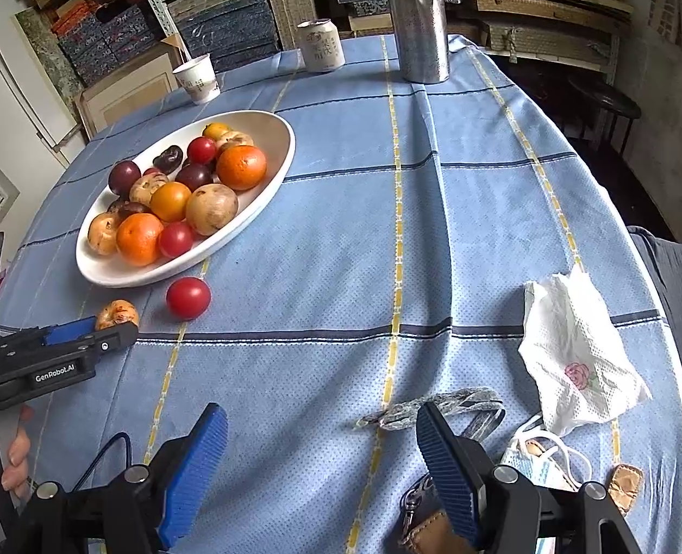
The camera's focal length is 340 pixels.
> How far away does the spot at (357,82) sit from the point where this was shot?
430 millimetres
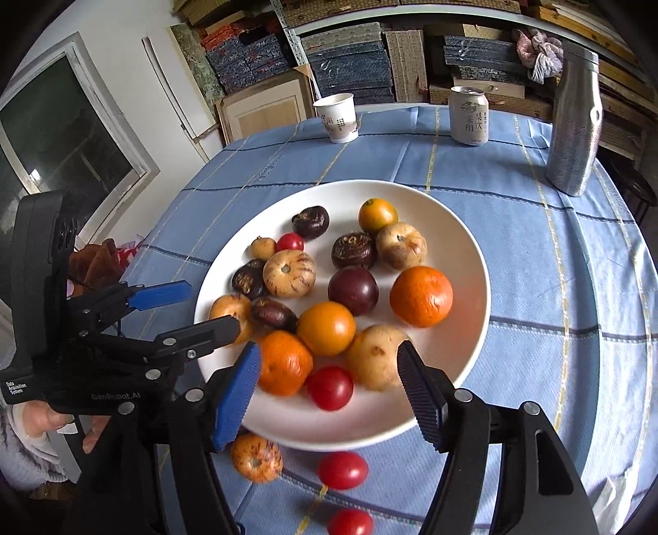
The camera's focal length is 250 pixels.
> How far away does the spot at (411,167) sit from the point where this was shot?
316 millimetres
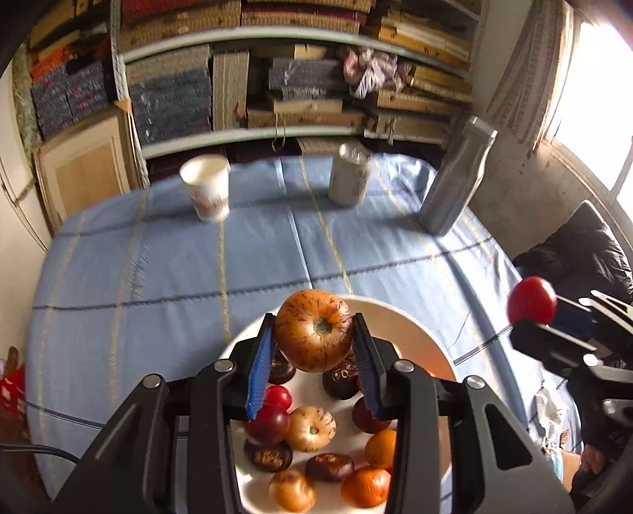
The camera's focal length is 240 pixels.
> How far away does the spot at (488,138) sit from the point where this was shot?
246 millimetres
